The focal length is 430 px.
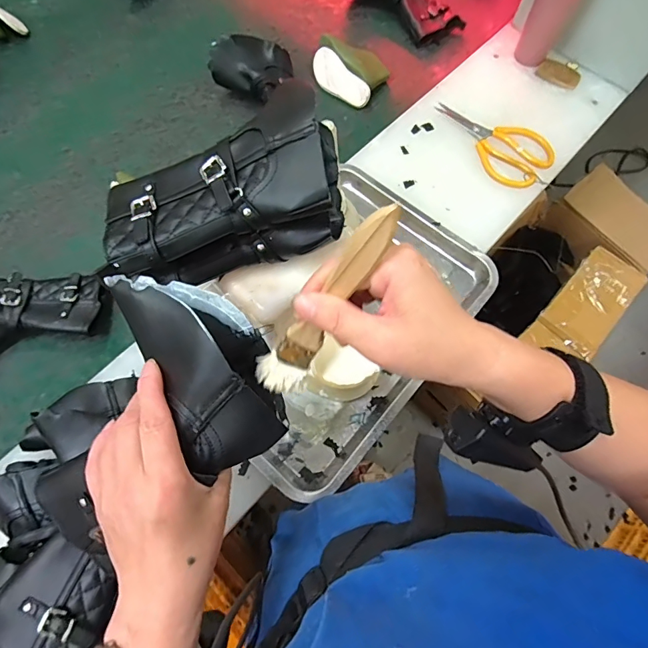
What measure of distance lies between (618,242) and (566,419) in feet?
3.766

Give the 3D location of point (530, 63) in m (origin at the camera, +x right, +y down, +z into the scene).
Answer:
(0.351, -0.442, 0.733)

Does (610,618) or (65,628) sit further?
(65,628)

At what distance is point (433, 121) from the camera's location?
0.677m

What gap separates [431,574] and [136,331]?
0.743 ft

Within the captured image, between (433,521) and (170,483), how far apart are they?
17.8 centimetres

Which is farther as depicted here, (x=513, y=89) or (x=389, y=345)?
(x=513, y=89)

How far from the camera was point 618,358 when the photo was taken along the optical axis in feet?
4.411

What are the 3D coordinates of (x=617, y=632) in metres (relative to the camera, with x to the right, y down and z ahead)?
(0.108, 0.113, 0.159)

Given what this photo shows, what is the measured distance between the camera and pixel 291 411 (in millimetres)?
509

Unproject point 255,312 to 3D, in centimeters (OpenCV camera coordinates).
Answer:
(-6.2, -1.0, 39.1)

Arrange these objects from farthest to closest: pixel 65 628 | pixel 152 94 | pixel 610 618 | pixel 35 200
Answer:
1. pixel 152 94
2. pixel 35 200
3. pixel 65 628
4. pixel 610 618

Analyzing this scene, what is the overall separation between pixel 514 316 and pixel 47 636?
1.325 metres

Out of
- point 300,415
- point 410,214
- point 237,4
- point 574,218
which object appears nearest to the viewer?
point 300,415

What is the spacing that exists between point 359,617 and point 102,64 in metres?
0.919

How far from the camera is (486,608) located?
0.188 m

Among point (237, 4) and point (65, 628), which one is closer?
point (65, 628)

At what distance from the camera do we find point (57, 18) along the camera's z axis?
80.9 cm

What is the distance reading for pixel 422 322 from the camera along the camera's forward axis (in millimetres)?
223

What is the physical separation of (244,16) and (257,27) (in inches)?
1.72

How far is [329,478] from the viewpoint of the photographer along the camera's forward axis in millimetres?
482

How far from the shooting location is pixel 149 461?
250 mm

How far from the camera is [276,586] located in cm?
35.6
